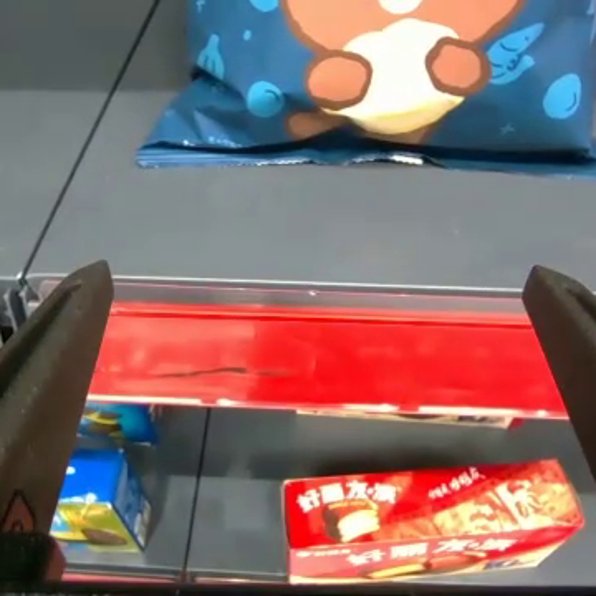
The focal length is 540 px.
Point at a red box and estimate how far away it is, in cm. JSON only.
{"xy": [464, 520], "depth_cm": 44.6}
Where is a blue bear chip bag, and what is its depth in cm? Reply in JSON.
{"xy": [446, 83], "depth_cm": 20.4}
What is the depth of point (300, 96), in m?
0.214
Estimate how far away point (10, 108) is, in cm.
28.0
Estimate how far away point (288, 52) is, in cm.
20.8
